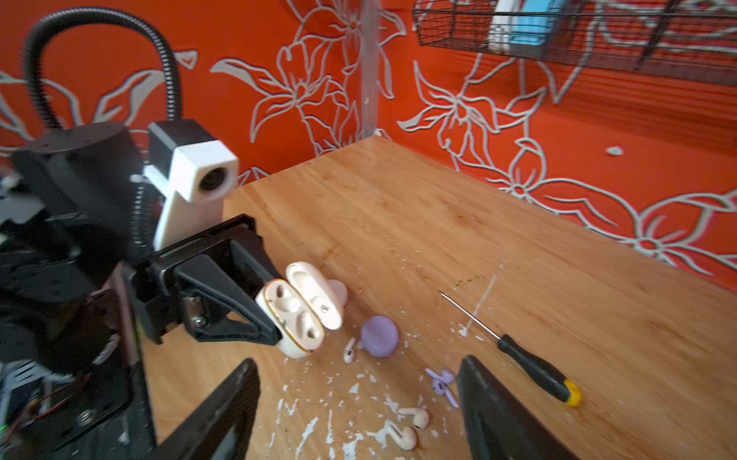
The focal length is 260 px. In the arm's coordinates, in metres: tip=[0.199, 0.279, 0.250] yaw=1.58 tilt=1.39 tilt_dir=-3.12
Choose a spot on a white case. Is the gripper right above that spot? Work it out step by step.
White case: at (294, 319)
Spot straight below the gripper: below the picture
Error right in the picture ≈ -0.044 m
Error up in the picture ≈ 0.056 m
Picture right, in the arm's axes = (cos(yaw), sin(yaw)) = (cos(1.58), sin(1.58)) = (-0.009, 1.000)
Picture up, in the arm's axes = (-sin(yaw), cos(yaw)) = (-1.000, -0.009)
Move = error right × picture right + error up × picture up = -0.044 × (-0.009, 1.000) + 0.056 × (-1.000, -0.009) = (-0.056, -0.045) m
Goal = tip + move = (0.199, 0.279) + (-0.056, -0.045) = (0.143, 0.234) m
Length of the move = √((-0.056)² + (-0.045)²) = 0.072 m
Lined up (within 0.02 m)? 0.072 ≥ 0.02, so no
